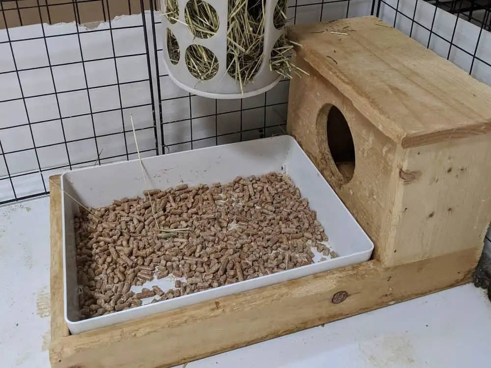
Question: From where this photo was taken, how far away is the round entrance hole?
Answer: Somewhere near 122.9 cm.

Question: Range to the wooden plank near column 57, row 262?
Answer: It's 99.8 cm away.

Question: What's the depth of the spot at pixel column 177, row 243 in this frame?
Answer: About 108.4 cm.

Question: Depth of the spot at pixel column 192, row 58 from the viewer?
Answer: Around 101.8 cm.

